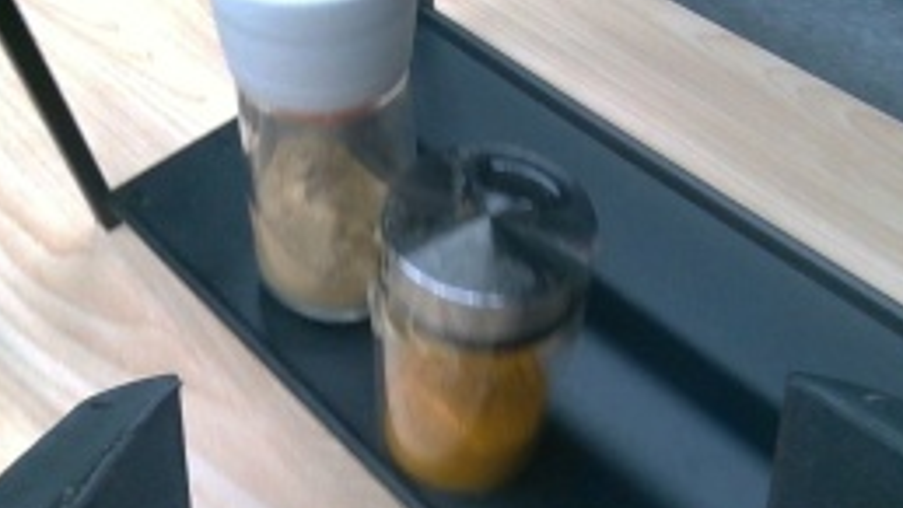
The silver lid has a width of 4.8 cm.
